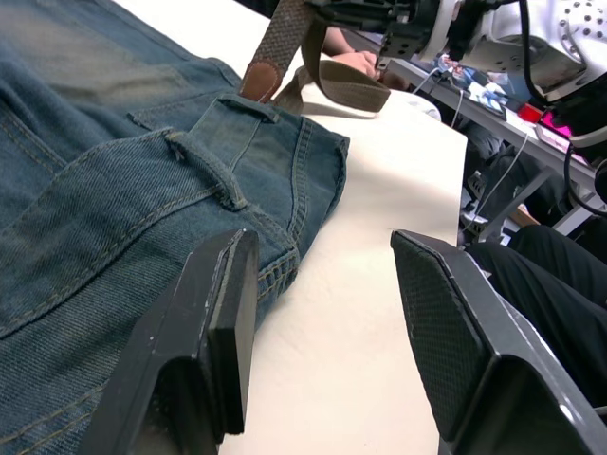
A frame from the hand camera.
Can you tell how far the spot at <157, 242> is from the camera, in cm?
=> 15.5 cm
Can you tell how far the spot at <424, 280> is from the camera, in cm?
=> 7.9 cm
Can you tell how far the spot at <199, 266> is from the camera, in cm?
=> 7.2 cm
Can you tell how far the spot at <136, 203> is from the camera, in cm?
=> 15.8 cm
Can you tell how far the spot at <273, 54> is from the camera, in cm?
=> 32.0 cm
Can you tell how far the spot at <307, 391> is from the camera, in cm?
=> 17.9 cm
